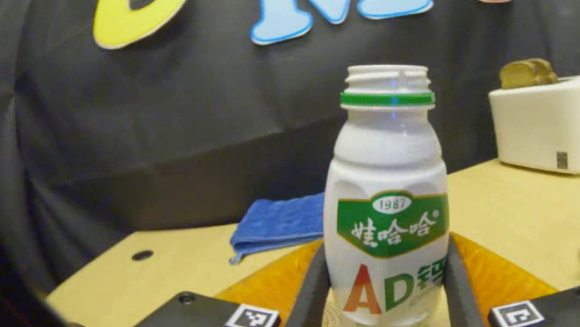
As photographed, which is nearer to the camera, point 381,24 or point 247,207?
point 381,24

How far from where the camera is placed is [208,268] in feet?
1.473

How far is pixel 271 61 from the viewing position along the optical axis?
1.763 feet

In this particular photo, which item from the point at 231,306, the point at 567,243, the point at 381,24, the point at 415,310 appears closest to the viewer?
the point at 231,306

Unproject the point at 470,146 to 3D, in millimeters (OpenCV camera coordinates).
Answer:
(400, -32, 533)

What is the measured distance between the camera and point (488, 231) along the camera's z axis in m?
0.302

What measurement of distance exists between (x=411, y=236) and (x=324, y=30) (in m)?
0.534

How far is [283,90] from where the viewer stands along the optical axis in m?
0.549

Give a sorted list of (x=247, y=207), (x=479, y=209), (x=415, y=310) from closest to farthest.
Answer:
1. (x=415, y=310)
2. (x=479, y=209)
3. (x=247, y=207)

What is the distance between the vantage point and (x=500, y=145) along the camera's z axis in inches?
17.62

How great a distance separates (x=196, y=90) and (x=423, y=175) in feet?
1.823

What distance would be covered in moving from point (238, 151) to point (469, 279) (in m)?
0.535

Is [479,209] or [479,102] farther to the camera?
[479,102]

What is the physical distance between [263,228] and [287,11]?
0.478 metres

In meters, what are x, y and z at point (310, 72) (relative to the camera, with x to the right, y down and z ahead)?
(0.035, -0.205, 0.536)

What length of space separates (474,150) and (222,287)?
0.595m

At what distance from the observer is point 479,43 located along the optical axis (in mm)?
480

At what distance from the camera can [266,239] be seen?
0.462 m

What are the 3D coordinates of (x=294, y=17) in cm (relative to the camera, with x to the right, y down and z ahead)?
(-0.9, -33.2, 50.5)

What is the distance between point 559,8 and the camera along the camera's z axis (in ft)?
1.320

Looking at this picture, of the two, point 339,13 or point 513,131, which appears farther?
point 339,13

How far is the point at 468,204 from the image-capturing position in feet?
1.295

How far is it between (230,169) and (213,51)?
27.9 centimetres
